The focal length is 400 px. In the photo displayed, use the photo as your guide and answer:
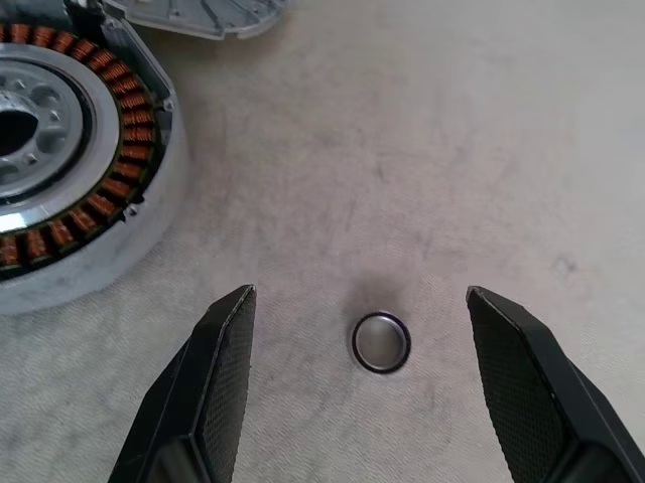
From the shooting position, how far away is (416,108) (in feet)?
0.587

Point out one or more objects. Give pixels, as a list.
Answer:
- small ring (381, 342)

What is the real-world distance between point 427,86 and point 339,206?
0.271 ft

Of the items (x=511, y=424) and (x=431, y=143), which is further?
(x=431, y=143)

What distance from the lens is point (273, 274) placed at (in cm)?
13.6

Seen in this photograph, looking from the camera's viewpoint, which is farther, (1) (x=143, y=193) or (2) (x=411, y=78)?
(2) (x=411, y=78)

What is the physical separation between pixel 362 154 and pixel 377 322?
69 millimetres

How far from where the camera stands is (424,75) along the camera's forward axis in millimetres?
189

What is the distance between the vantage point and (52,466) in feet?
0.332

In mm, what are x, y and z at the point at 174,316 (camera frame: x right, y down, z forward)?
(-44, 24, 123)

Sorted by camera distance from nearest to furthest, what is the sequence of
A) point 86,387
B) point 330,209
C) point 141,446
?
point 141,446 → point 86,387 → point 330,209

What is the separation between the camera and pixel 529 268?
15.5cm

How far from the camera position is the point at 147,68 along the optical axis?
0.434ft

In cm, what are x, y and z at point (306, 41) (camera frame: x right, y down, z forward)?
(-0.5, -9.1, 18.1)

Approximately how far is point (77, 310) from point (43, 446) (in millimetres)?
36

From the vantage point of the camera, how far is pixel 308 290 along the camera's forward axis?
0.136 metres

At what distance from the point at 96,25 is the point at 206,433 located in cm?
13.6

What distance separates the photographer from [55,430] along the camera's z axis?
104 mm
